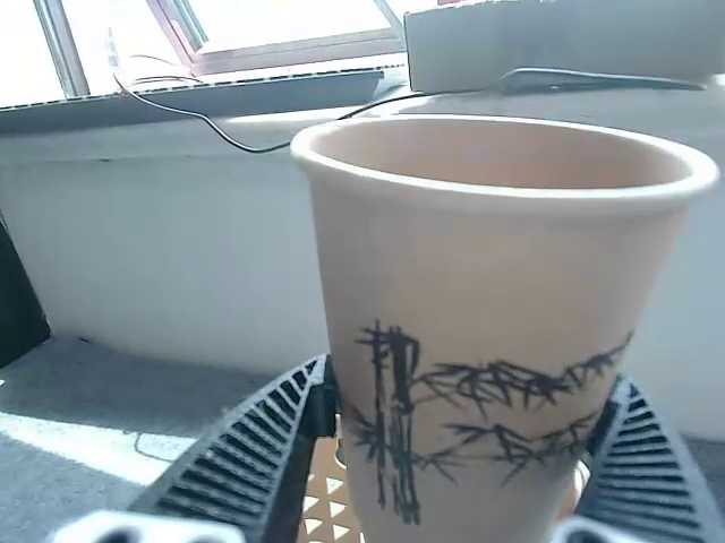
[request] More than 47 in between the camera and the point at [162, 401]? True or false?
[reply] False.
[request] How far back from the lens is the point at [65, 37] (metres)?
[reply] 0.615 m from the camera.
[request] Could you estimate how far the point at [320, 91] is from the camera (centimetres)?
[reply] Roughly 38.6 cm from the viewpoint.
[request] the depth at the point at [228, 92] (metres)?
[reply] It's about 0.400 m away.
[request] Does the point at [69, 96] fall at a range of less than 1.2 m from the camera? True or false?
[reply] True.
